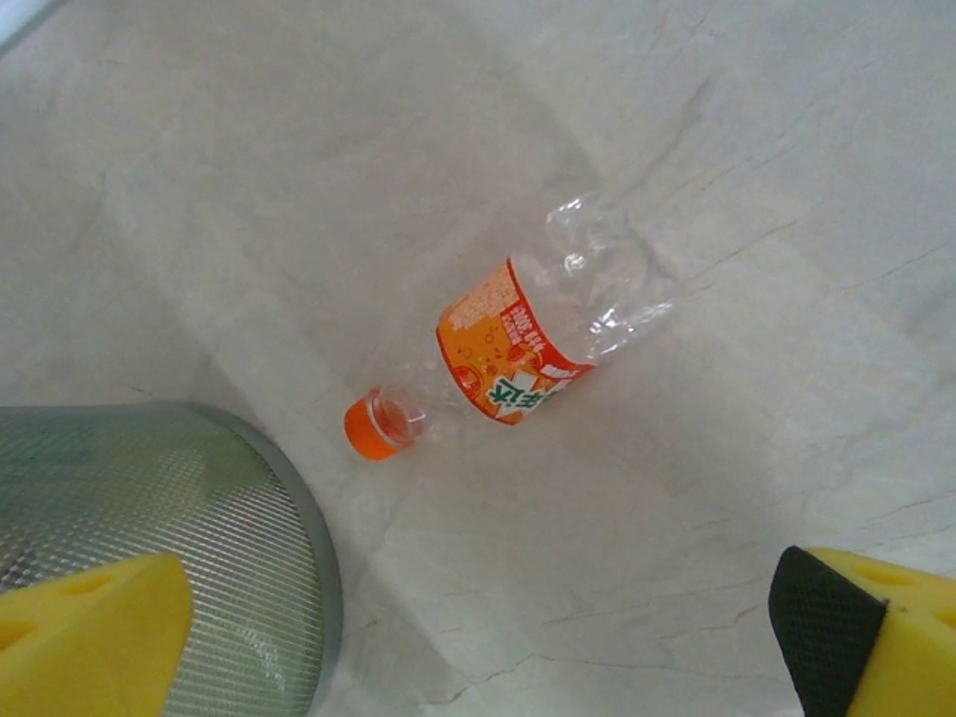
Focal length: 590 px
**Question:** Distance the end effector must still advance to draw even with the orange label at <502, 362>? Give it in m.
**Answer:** 0.129 metres

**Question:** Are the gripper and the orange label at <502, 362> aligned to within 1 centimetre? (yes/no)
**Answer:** No

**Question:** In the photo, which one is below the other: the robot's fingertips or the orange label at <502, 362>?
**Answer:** The robot's fingertips

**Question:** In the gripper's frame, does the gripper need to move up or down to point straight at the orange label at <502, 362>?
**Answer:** Down

